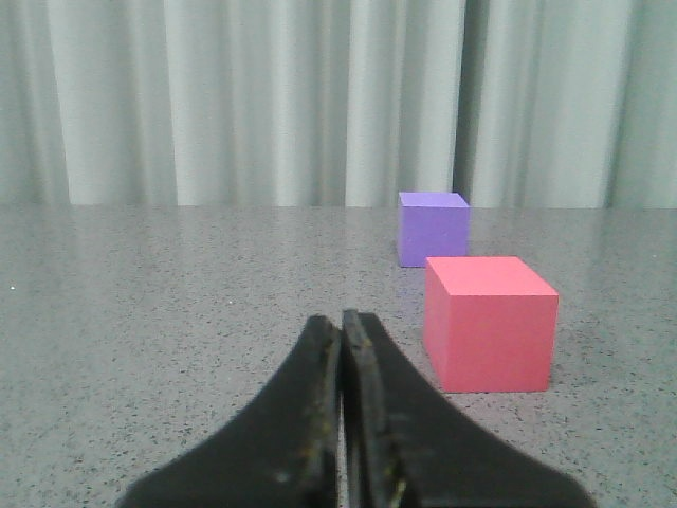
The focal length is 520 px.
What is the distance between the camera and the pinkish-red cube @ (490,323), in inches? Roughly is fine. Roughly 11 inches
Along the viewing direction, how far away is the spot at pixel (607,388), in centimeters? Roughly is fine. Roughly 30 centimeters
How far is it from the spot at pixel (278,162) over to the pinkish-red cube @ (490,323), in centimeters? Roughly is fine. Roughly 47 centimeters
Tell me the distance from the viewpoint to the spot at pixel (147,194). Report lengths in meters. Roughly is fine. Roughly 0.73 meters
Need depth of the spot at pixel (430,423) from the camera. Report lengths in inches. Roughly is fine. Roughly 3 inches
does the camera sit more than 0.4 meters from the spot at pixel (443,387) No
